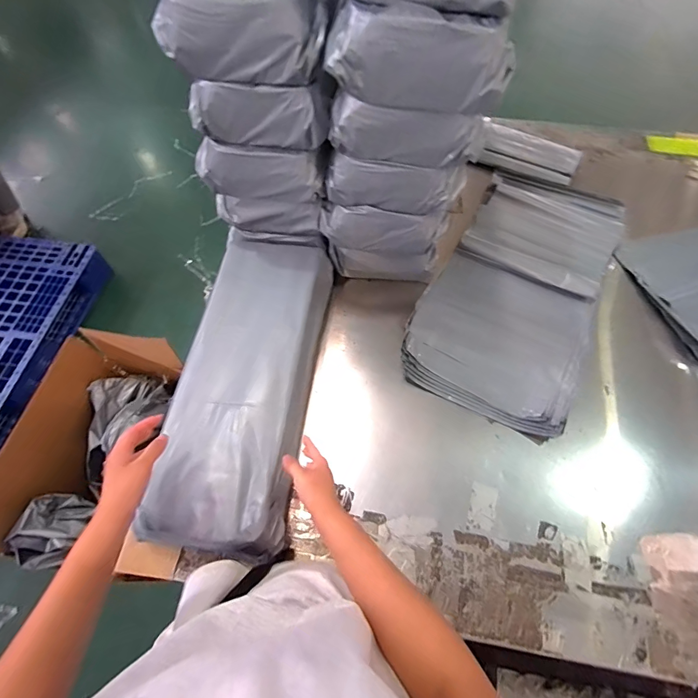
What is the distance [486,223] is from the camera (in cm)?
103.7

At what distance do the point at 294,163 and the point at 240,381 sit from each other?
16.23 inches

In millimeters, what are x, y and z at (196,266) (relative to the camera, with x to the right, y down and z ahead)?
(-776, -419, 2043)

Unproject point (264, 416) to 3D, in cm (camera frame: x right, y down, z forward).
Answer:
(-14.8, 11.9, 70.2)

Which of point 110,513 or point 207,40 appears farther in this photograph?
point 207,40

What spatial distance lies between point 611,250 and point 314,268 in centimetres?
72.8

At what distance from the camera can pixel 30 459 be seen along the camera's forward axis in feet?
2.416

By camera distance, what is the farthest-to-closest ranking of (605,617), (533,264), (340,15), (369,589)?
(533,264) → (605,617) → (340,15) → (369,589)

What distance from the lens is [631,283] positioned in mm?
960

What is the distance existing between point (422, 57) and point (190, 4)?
338 millimetres

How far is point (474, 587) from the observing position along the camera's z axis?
671mm

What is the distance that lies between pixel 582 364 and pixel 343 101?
27.47 inches

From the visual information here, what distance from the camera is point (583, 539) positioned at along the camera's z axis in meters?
0.704

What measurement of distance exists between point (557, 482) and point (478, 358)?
28.1cm

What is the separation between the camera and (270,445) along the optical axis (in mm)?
676

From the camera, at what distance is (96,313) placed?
73.28 inches

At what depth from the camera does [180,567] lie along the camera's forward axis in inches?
27.00

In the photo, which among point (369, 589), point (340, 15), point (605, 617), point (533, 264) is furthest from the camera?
point (533, 264)

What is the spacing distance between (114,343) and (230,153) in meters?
0.456

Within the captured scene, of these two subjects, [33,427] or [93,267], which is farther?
[93,267]

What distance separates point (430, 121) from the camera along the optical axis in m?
0.613

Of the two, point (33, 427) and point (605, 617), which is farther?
point (33, 427)

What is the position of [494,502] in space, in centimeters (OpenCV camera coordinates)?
(26.7, 28.1, 73.5)
